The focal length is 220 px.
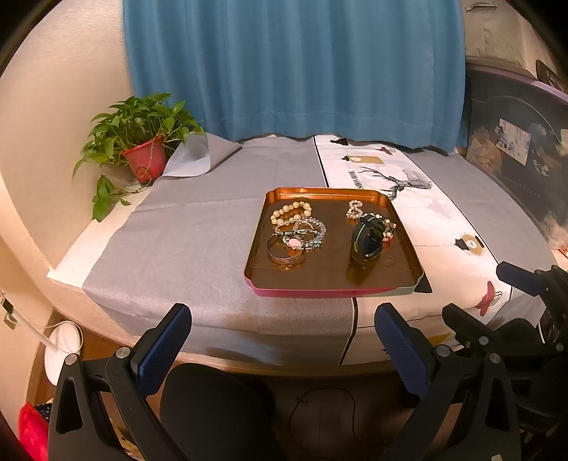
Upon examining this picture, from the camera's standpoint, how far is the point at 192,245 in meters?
0.368

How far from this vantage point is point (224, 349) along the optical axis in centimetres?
33.8

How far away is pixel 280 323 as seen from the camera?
262 millimetres

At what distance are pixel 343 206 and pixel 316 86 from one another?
49.9cm

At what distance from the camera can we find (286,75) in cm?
57.4

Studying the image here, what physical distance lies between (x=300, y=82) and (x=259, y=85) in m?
0.149

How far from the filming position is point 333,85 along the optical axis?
605 mm

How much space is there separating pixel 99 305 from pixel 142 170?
426 millimetres

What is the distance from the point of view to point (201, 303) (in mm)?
278

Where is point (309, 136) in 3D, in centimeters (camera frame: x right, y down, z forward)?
(10.0, -38.4, 73.6)

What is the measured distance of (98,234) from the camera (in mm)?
436

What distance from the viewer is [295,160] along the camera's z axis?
2.012 ft

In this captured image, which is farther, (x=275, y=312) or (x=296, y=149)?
(x=296, y=149)

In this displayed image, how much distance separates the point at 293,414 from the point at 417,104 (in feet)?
3.564

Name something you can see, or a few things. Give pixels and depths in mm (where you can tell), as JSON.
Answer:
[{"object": "copper tray", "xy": [330, 280], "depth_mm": 291}, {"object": "grey cloth", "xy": [185, 227], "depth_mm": 411}, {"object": "black smartwatch", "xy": [367, 237]}, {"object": "potted plant", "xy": [140, 149], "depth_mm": 505}, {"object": "pearl bracelet", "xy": [291, 207]}, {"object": "metal bangle", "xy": [284, 252]}]

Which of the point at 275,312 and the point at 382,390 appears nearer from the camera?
the point at 275,312

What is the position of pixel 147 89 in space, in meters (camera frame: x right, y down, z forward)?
(-0.529, -0.596, 0.580)

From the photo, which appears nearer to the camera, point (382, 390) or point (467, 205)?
point (467, 205)
